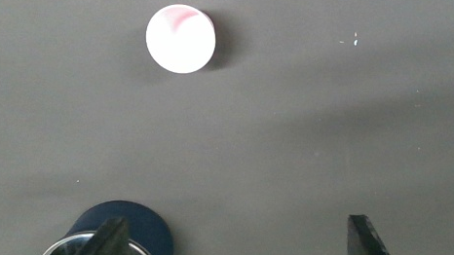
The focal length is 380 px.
Query: Swinging the camera left or right would put the dark pot at (151,233) farther from the centre of view. Which is it?
[1] left [2] right
Result: [2]
Query: Do you agree or disagree: the gripper isn't to the left of the cup in the wrist camera image.
[1] agree [2] disagree
Result: [1]
